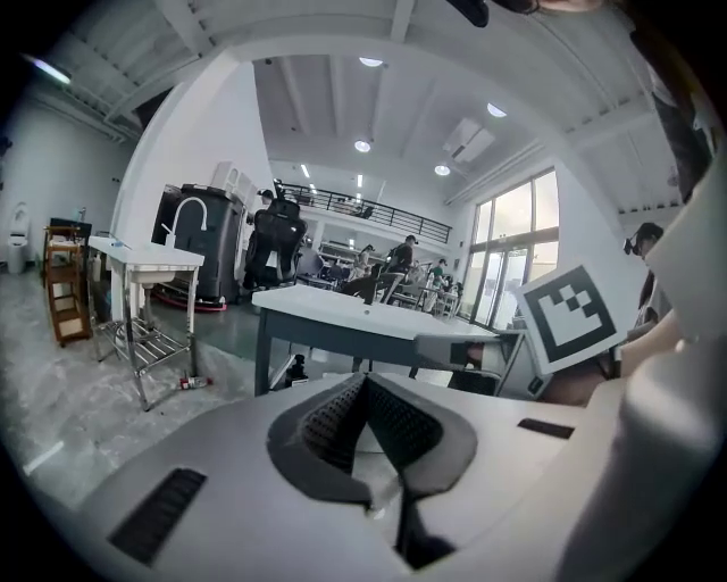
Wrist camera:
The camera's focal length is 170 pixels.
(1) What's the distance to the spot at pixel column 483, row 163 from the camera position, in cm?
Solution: It's 413.1 centimeters away.
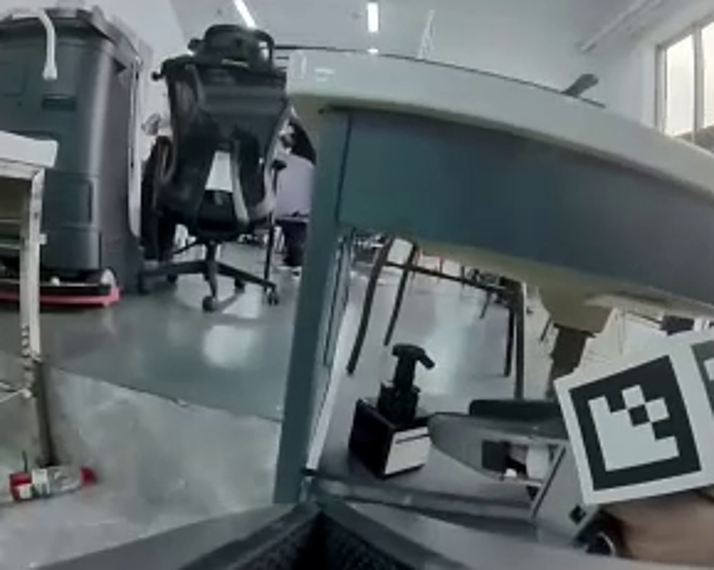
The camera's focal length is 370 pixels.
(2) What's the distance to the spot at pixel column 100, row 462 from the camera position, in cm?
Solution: It's 70.6 centimeters away.
